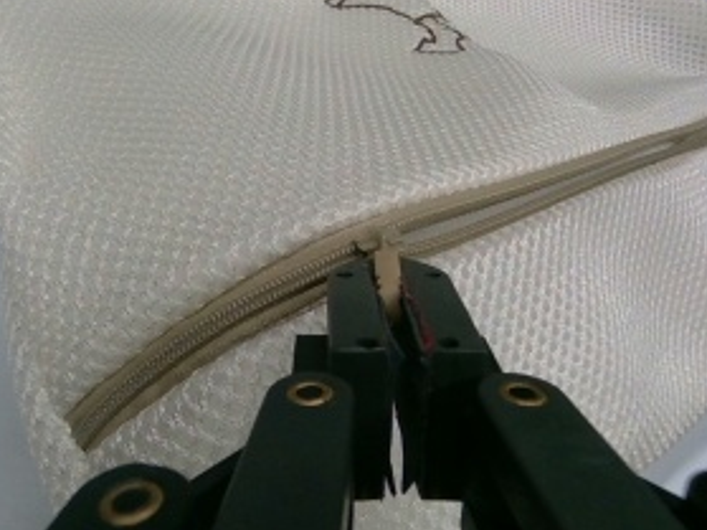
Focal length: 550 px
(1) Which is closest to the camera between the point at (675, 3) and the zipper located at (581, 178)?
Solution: The zipper located at (581, 178)
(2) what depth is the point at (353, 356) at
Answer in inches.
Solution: 3.1 in
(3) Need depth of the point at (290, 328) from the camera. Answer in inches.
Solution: 4.5 in
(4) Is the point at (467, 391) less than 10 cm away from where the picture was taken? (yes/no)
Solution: Yes
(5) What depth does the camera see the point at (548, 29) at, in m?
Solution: 0.301 m
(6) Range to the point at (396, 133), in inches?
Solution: 7.0 in
